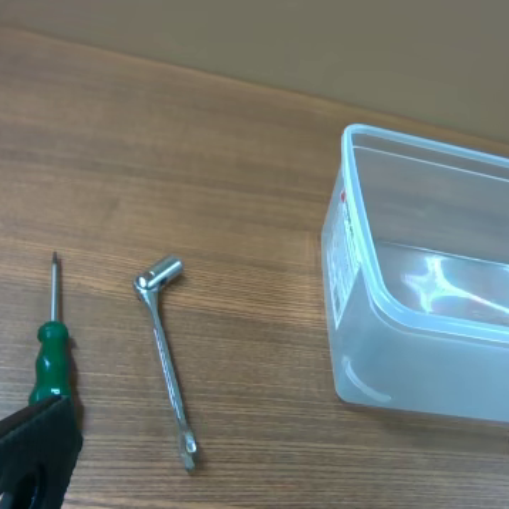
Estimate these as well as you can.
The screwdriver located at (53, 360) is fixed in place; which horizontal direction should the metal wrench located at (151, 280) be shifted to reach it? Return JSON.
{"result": "left"}
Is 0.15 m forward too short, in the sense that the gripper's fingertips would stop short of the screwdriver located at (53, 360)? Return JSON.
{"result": false}
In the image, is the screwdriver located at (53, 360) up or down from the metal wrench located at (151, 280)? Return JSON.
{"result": "down"}
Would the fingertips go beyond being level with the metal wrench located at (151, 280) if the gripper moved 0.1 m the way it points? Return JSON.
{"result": false}
